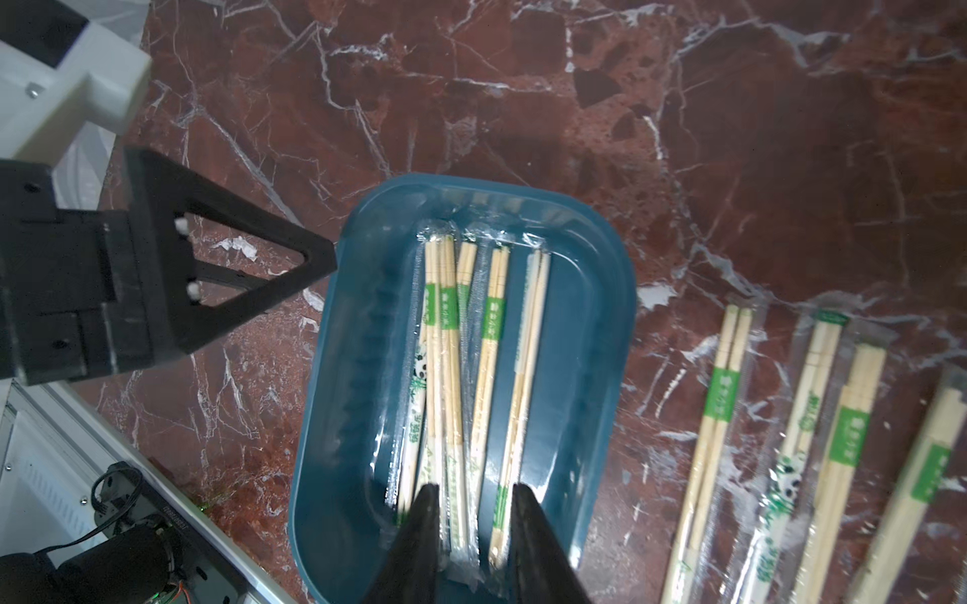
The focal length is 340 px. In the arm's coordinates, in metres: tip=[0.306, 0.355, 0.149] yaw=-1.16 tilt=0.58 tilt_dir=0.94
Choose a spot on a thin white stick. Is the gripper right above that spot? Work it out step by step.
Thin white stick: at (676, 571)
Going straight down, the gripper lands at: (540, 391)
Error right in the picture: about 0.080 m
Error up in the picture: about -0.094 m
Picture right, in the arm's axes = (cos(yaw), sin(yaw)) = (cos(-1.16), sin(-1.16)) = (0.399, -0.917)
Picture up, in the arm's axes = (-sin(yaw), cos(yaw)) = (0.917, 0.399)
Move = error right * picture right + error up * picture up = 0.080 * (0.399, -0.917) + (-0.094) * (0.917, 0.399) = (-0.054, -0.111) m
Goal = tip + move = (0.306, 0.355) + (-0.054, -0.111) = (0.252, 0.244) m
Distance to move = sqrt((-0.054)^2 + (-0.111)^2) = 0.123 m
Lined up (within 0.02 m)? 0.123 >= 0.02, so no
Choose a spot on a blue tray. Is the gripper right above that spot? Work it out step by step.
Blue tray: at (340, 517)
Going straight down, the gripper lands at: (540, 391)
Error right in the picture: about -0.136 m
Error up in the picture: about -0.087 m
Picture right, in the arm's axes = (cos(yaw), sin(yaw)) = (cos(-1.16), sin(-1.16)) = (0.399, -0.917)
Picture up, in the arm's axes = (-sin(yaw), cos(yaw)) = (0.917, 0.399)
Move = error right * picture right + error up * picture up = -0.136 * (0.399, -0.917) + (-0.087) * (0.917, 0.399) = (-0.134, 0.090) m
Goal = tip + move = (0.306, 0.355) + (-0.134, 0.090) = (0.172, 0.445) m
Distance to move = sqrt((-0.134)^2 + 0.090^2) = 0.161 m
Lined up (within 0.02 m)? 0.161 >= 0.02, so no
